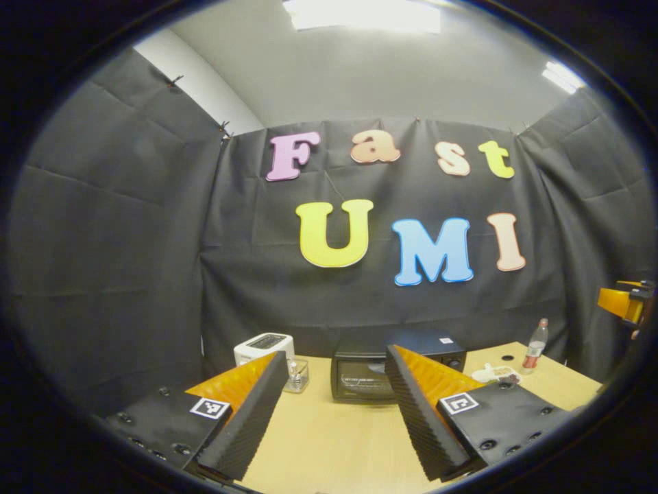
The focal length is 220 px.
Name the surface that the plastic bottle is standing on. The wooden table
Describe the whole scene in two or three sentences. A fisheye view shows a light wooden table with a white toaster, a dark oven and a plastic bottle on it, surrounded by black cloth hangings. Colourful letters spelling "Fast UMI" are fixed to the cloth at the back. Two black and orange gripper fingers with square markers reach in from the bottom, and part of another orange and black device shows at the right.
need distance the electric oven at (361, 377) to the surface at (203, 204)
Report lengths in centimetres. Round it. 105 cm.
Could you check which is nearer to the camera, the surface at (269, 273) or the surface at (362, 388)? The surface at (362, 388).
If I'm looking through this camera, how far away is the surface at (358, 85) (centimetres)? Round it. 156 cm.
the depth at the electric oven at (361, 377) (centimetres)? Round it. 41 cm.
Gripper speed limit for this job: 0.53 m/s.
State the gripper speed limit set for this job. 0.53 m/s
